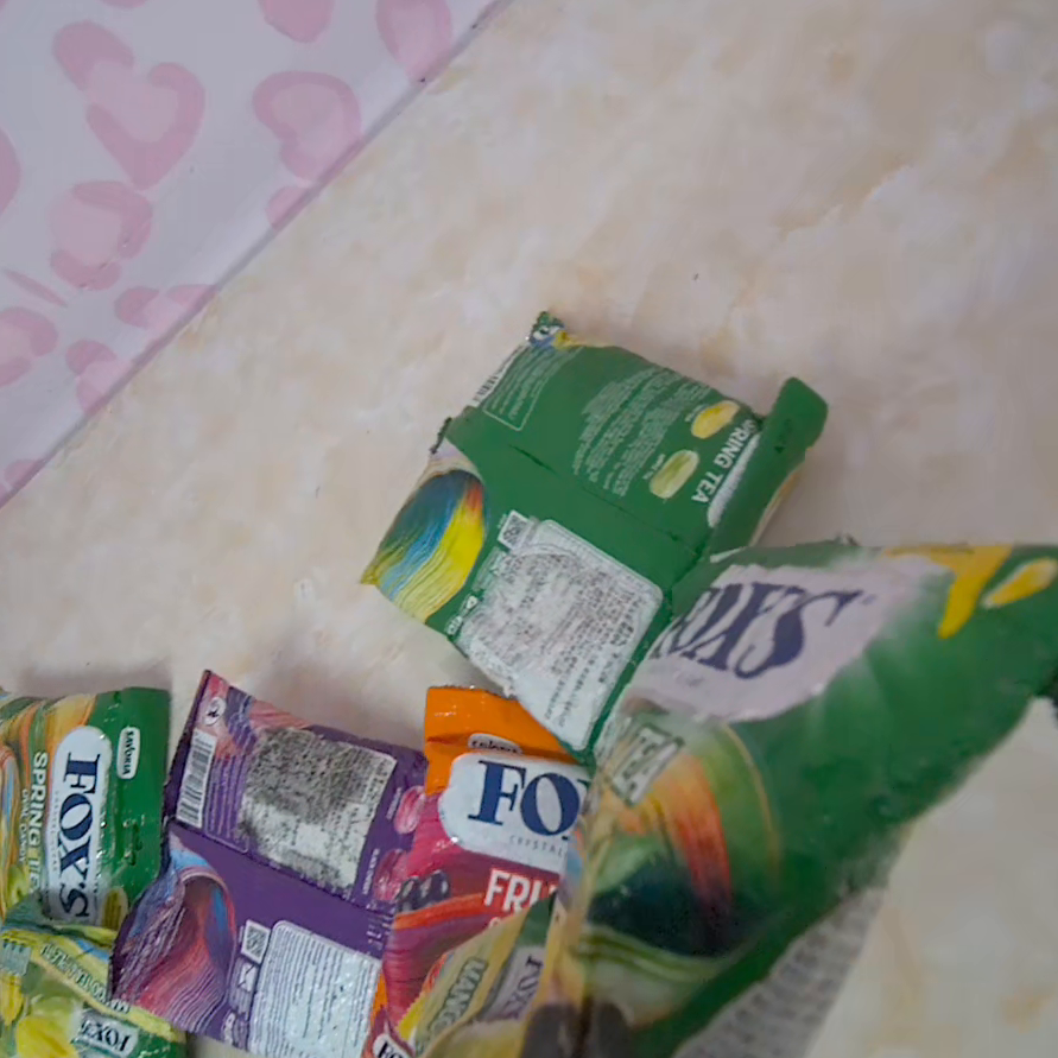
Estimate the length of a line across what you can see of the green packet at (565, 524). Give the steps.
True span ≈ 12.1 cm
Opposite edges: (464, 653), (682, 376)
Span in the image = sqrt((682 - 464)^2 + (653 - 376)^2) = 352 px
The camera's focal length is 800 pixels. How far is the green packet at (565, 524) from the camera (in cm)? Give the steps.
Depth = focal length * true span / span in the image = 800 * 12.1 / 352 = 27.5 cm
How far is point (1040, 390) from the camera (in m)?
0.245
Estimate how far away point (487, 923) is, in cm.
25.6
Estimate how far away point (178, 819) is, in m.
0.338
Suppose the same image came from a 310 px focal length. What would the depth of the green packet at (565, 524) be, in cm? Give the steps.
Depth = focal length * true span / span in the image = 310 * 12.1 / 352 = 10.7 cm
